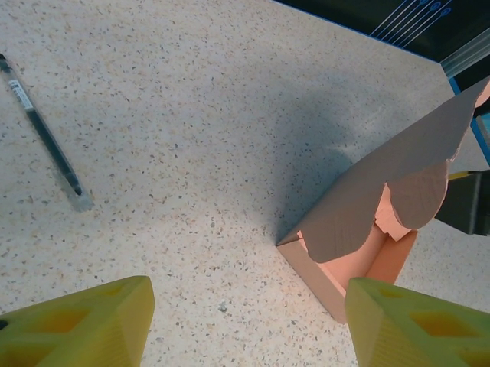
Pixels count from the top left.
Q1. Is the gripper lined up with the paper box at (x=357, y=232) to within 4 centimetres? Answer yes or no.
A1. no

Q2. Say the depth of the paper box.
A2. 21.0 centimetres

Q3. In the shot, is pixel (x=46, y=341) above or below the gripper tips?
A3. below

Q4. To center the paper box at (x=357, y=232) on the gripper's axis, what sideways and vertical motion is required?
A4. 7.7 centimetres right, then 5.4 centimetres down

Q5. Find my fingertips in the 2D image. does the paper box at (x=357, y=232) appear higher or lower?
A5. higher

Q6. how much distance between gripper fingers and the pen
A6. 22.4 centimetres

